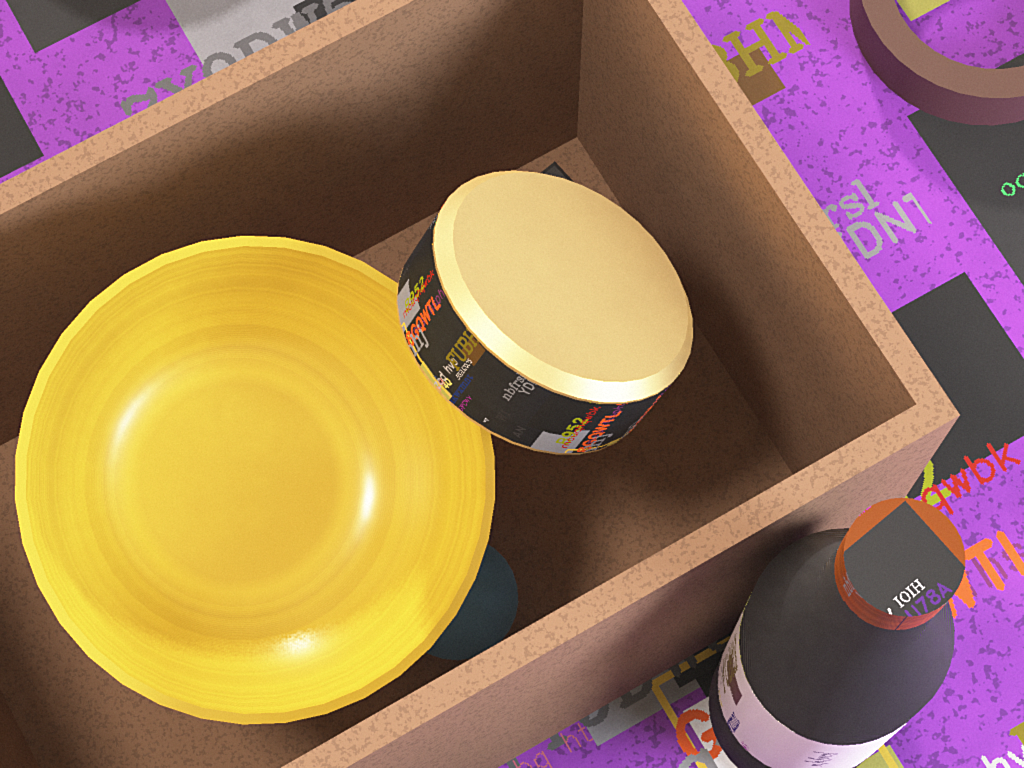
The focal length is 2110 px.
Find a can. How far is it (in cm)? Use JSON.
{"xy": [543, 312], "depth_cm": 59.9}
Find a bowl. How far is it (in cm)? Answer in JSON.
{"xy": [249, 483], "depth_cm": 64.4}
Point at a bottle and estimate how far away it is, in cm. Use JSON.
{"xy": [840, 641], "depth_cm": 56.1}
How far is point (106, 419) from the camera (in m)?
0.63
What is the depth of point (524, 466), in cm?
76.4
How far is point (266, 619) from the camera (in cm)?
63.9
